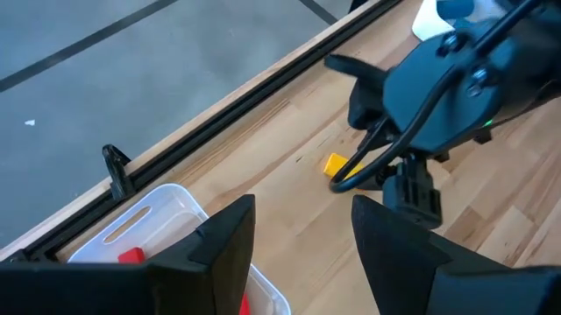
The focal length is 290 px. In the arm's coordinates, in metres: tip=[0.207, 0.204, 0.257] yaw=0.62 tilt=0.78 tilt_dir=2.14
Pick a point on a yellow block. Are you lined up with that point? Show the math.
Yellow block: pixel (331, 164)
Going straight down, the gripper lands at: (280, 264)
Gap right in the picture ≈ 0.071 m
Gap up in the picture ≈ 0.132 m
Picture right, in the arm's axes = (cos(yaw), sin(yaw)) = (cos(0.62), sin(0.62)) = (0.814, 0.581)
Picture up, in the arm's axes = (-sin(yaw), cos(yaw)) = (-0.581, 0.814)
Move = gap right × picture right + gap up × picture up = 0.071 × (0.814, 0.581) + 0.132 × (-0.581, 0.814) = (-0.019, 0.149) m
Goal = tip + move = (0.207, 0.204) + (-0.019, 0.149) = (0.188, 0.353) m
Length of the move = √((-0.019)² + 0.149²) = 0.150 m
Lined up (within 0.02 m)? 0.150 ≥ 0.02, so no
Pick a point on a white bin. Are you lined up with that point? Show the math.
White bin: pixel (173, 215)
Going straight down, the gripper lands at: (280, 264)
Gap right in the picture ≈ -0.141 m
Gap up in the picture ≈ 0.060 m
Picture right, in the arm's axes = (cos(yaw), sin(yaw)) = (cos(0.62), sin(0.62)) = (0.814, 0.581)
Picture up, in the arm's axes = (-sin(yaw), cos(yaw)) = (-0.581, 0.814)
Move = gap right × picture right + gap up × picture up = -0.141 × (0.814, 0.581) + 0.060 × (-0.581, 0.814) = (-0.150, -0.033) m
Goal = tip + move = (0.207, 0.204) + (-0.150, -0.033) = (0.057, 0.171) m
Length of the move = √((-0.150)² + (-0.033)²) = 0.154 m
Lined up (within 0.02 m)? 0.154 ≥ 0.02, so no
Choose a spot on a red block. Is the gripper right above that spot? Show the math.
Red block: pixel (133, 256)
Going straight down, the gripper lands at: (280, 264)
Gap right in the picture ≈ -0.173 m
Gap up in the picture ≈ 0.006 m
Picture right, in the arm's axes = (cos(yaw), sin(yaw)) = (cos(0.62), sin(0.62)) = (0.814, 0.581)
Picture up, in the arm's axes = (-sin(yaw), cos(yaw)) = (-0.581, 0.814)
Move = gap right × picture right + gap up × picture up = -0.173 × (0.814, 0.581) + 0.006 × (-0.581, 0.814) = (-0.144, -0.096) m
Goal = tip + move = (0.207, 0.204) + (-0.144, -0.096) = (0.063, 0.108) m
Length of the move = √((-0.144)² + (-0.096)²) = 0.173 m
Lined up (within 0.02 m)? 0.173 ≥ 0.02, so no
